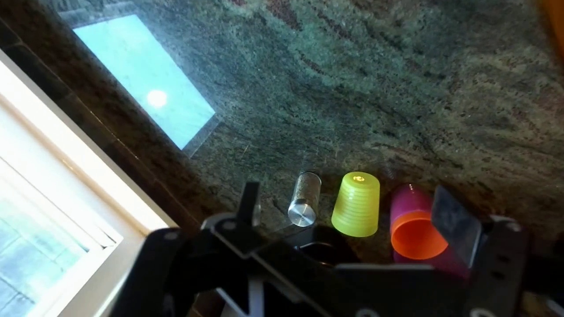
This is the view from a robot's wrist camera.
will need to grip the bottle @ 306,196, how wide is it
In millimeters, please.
Probably around 41 millimeters.
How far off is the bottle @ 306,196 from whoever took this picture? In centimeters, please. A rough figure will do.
It's roughly 50 centimeters from the lens.
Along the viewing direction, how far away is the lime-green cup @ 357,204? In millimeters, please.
It's 496 millimeters away.
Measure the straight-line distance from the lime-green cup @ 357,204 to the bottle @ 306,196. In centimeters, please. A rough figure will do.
My estimate is 8 centimeters.
